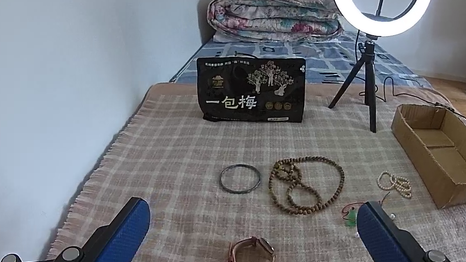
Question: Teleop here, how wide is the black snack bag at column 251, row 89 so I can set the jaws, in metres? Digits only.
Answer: 0.144

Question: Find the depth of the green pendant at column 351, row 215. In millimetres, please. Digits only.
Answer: 340

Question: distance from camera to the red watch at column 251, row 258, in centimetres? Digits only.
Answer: 29.4

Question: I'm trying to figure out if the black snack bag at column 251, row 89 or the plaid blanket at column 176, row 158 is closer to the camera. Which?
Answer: plaid blanket

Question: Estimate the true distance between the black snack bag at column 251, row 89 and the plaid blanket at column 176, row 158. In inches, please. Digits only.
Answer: 8.5

